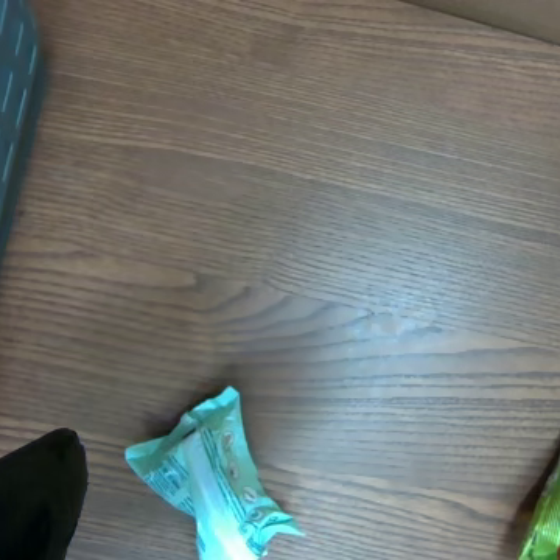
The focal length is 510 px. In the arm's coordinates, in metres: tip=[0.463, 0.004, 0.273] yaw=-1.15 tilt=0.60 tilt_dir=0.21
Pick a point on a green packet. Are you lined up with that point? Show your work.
Green packet: at (195, 465)
Going straight down, the gripper lands at: (286, 375)
Gap right in the picture ≈ -0.056 m
Gap up in the picture ≈ -0.054 m
Picture right, in the arm's axes = (cos(yaw), sin(yaw)) = (cos(-1.15), sin(-1.15)) = (0.408, -0.913)
Picture up, in the arm's axes = (-sin(yaw), cos(yaw)) = (0.913, 0.408)
Move = gap right × picture right + gap up × picture up = -0.056 × (0.408, -0.913) + (-0.054) × (0.913, 0.408) = (-0.072, 0.029) m
Goal = tip + move = (0.463, 0.004) + (-0.072, 0.029) = (0.391, 0.033) m
Length of the move = √((-0.072)² + 0.029²) = 0.078 m
Lined up (within 0.02 m)? 0.078 ≥ 0.02, so no
